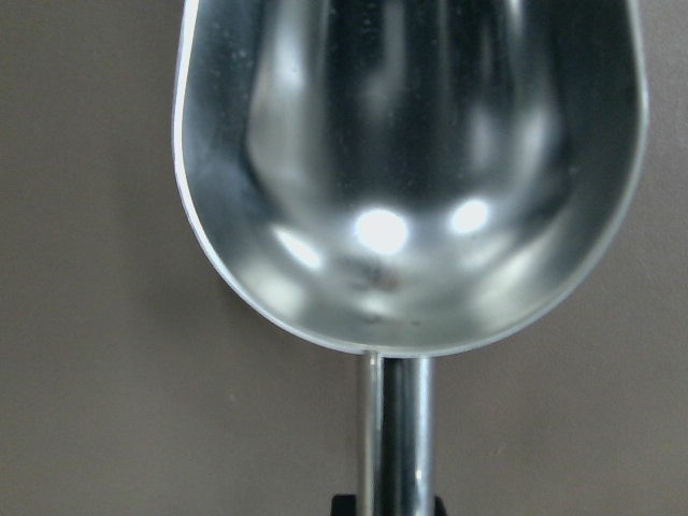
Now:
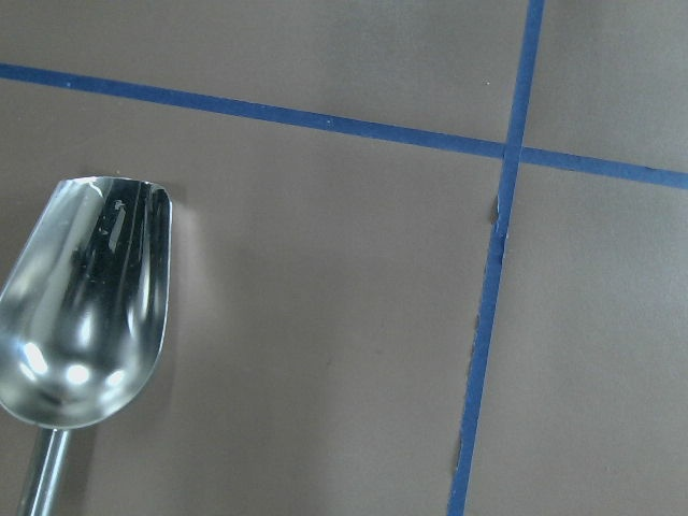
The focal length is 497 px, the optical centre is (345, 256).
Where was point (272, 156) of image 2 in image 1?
out of view
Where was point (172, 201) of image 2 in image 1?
out of view
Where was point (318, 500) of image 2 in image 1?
out of view
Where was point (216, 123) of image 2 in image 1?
out of view
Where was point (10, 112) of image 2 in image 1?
out of view
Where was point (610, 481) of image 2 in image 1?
out of view
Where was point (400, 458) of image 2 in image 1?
out of view
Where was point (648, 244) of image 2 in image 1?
out of view
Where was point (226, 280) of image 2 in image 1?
out of view
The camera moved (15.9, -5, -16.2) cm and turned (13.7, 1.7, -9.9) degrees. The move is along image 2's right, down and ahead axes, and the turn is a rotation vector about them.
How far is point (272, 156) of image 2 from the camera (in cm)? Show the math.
Match in image 1: out of view, so can't triangulate
Estimated depth ≈ 32.2 cm
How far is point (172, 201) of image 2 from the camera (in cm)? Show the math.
Match in image 1: out of view, so can't triangulate
Estimated depth ≈ 32.1 cm
